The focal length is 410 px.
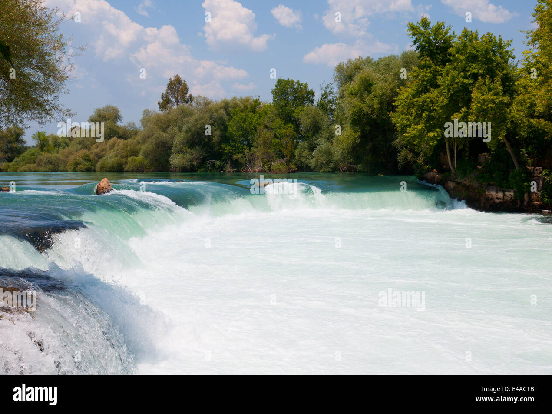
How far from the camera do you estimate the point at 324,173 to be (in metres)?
35.3

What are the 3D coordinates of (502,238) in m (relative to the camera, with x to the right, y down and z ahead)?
(6.55, 0.91, 11.82)

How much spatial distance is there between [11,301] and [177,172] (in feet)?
137

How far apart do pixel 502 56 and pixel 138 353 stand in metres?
19.3

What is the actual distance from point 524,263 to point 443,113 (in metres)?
10.3

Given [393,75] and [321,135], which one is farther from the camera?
[321,135]

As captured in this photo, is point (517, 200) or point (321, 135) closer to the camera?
point (517, 200)

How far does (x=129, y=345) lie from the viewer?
183 inches

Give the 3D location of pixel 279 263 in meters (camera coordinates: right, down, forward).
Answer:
(0.09, 1.26, 9.10)

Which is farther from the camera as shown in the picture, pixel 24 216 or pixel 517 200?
pixel 517 200

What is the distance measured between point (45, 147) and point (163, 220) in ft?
206

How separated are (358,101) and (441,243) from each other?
18.9m

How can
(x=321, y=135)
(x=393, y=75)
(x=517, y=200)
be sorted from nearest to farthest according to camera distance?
(x=517, y=200) → (x=393, y=75) → (x=321, y=135)

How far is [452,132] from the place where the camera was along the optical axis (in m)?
18.2

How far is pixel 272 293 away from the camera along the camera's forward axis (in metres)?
7.17

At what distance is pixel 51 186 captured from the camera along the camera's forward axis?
21.0m

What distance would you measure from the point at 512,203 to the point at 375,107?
498 inches

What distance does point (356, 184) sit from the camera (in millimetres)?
23449

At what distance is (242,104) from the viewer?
48600 mm

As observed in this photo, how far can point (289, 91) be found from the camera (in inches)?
1853

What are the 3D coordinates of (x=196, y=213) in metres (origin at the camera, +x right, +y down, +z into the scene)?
(-2.97, 0.22, 15.15)

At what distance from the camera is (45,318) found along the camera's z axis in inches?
153
